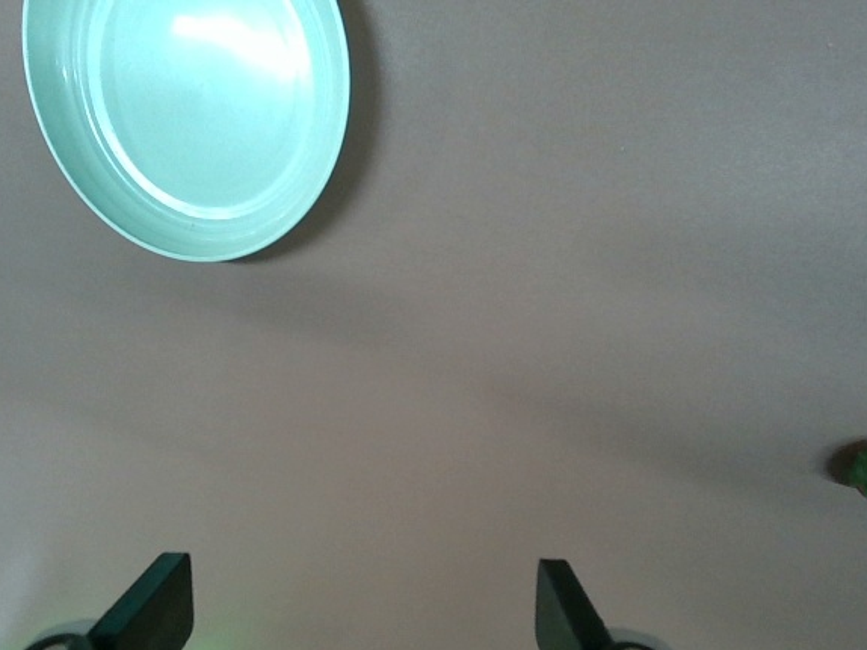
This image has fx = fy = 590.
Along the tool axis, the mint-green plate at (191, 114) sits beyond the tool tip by 8 inches.
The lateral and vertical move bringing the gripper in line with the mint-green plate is 4 inches to the left and 8 inches up.
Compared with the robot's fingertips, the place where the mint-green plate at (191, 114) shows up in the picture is higher.
